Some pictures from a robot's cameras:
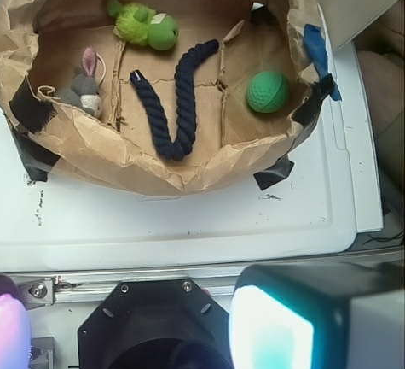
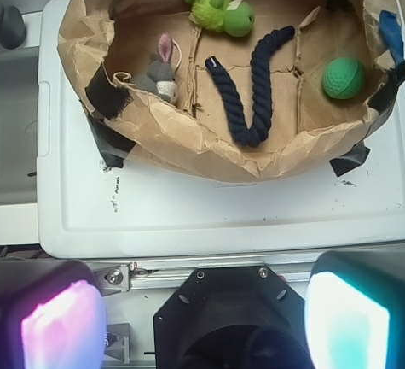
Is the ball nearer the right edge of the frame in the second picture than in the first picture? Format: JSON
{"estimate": "yes"}

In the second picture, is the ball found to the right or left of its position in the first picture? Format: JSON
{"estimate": "right"}

